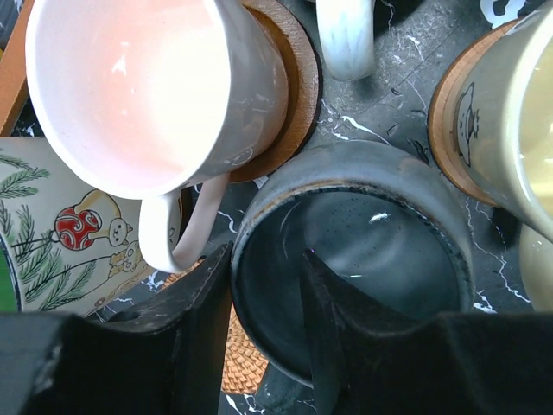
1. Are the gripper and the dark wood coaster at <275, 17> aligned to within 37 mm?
no
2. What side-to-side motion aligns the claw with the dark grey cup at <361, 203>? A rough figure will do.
44 mm to the right
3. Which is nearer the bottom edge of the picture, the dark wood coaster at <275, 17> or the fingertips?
the fingertips
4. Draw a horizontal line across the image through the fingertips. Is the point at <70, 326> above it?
no
